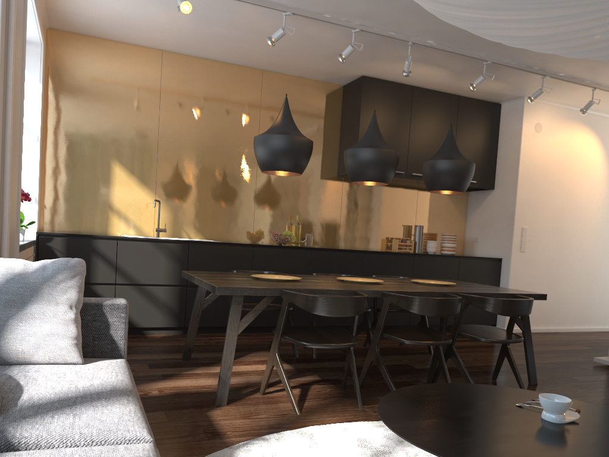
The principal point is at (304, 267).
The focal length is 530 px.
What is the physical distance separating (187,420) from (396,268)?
141 inches

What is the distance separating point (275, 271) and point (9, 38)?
3.18 meters

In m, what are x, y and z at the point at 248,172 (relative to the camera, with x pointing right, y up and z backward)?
(-0.62, 1.05, -5.79)

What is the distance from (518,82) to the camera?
5.64 m

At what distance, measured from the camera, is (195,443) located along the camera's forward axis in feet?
7.99

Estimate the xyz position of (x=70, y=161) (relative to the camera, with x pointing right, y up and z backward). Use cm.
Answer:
(-226, 103, -509)

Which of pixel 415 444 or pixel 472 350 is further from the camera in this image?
pixel 472 350

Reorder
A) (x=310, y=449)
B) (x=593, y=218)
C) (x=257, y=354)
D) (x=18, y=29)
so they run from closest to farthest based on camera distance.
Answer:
(x=310, y=449) → (x=18, y=29) → (x=257, y=354) → (x=593, y=218)

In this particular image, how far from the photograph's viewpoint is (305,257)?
5370 millimetres

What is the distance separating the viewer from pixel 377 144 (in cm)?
375

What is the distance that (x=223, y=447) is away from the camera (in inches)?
94.8

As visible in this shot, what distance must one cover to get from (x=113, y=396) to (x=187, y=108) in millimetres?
4340

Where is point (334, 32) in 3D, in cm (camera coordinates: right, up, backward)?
(26, 206, -461)

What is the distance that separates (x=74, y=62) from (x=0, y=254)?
3.16m

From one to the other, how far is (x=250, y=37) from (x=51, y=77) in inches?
75.7

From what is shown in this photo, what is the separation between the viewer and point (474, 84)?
16.7 feet

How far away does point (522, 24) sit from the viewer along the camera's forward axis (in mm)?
1125

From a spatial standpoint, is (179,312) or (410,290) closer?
(410,290)

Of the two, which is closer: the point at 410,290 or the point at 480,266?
the point at 410,290

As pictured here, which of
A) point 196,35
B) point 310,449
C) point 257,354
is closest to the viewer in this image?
point 310,449

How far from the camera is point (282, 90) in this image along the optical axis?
587 cm

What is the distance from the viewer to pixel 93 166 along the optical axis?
17.0 ft

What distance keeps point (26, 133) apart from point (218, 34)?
6.25ft
